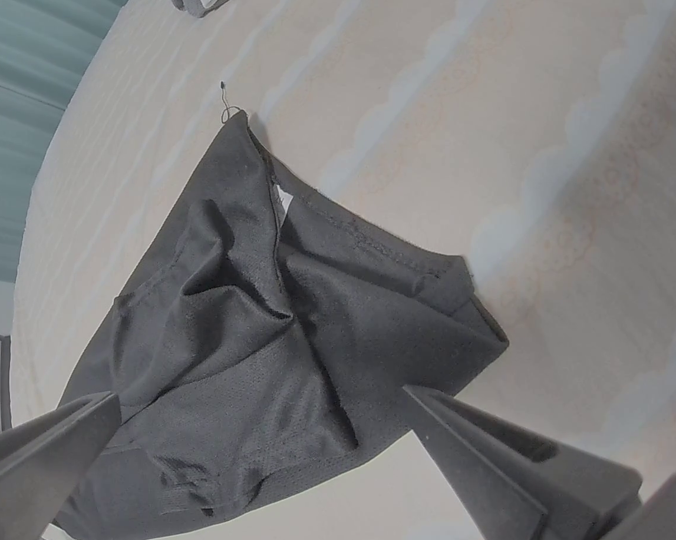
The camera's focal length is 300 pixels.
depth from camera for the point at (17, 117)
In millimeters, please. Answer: 847
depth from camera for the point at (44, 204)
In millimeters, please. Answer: 605
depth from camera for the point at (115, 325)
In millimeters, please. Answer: 197
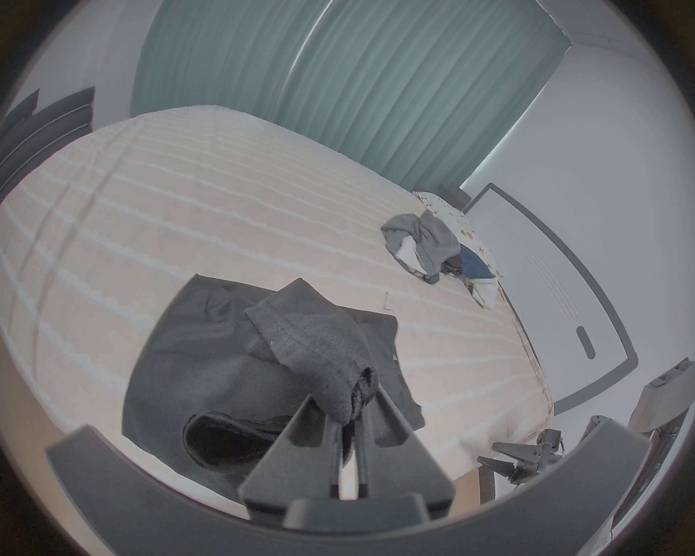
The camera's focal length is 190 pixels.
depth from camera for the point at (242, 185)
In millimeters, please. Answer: 374
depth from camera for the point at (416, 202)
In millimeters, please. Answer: 1119
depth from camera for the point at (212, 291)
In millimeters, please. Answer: 190
